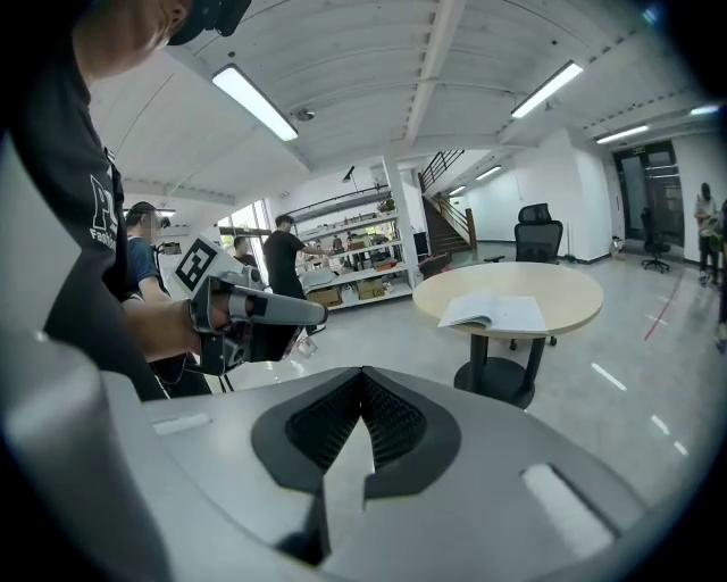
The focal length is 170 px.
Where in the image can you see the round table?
(573, 284)

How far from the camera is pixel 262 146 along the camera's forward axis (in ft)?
6.06

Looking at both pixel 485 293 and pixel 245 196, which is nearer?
pixel 485 293

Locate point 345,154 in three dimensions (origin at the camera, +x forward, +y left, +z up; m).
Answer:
(2.689, 0.343, 2.421)

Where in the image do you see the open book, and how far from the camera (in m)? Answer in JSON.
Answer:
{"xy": [498, 312], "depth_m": 0.512}

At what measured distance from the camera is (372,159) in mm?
2772

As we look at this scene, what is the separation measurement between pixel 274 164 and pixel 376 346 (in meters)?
3.31

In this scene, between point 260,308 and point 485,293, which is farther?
point 485,293

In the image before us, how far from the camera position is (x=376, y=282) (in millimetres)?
2789

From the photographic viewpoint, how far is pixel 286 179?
289.8 cm

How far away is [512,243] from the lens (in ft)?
14.07

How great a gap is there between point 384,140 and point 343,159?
32.43 inches

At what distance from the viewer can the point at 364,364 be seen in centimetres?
156.1

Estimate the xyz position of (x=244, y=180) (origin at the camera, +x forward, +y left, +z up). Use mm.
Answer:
(2543, 2252, 1992)

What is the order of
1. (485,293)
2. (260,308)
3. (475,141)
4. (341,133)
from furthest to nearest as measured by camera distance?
(475,141) → (341,133) → (485,293) → (260,308)

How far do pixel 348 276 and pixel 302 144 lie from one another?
232.2 cm

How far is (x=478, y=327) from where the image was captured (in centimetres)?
47.5

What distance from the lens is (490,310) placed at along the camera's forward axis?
0.48m

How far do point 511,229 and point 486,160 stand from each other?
6.816 ft
